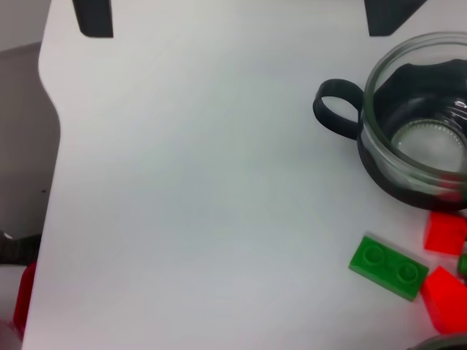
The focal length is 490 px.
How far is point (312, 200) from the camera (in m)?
0.251
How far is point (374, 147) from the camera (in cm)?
21.5
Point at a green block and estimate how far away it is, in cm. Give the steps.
Pixel: (384, 266)
Edge pixels: (380, 284), (397, 252)
Apparent size = √((397 - 380)² + (284 - 252)²) = 36 px
Actual size ≈ 1.7 cm
Distance from the camera = focal length × actual size / apparent size = 490 × 1.7 / 36 = 23.1 cm
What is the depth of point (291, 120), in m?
0.272
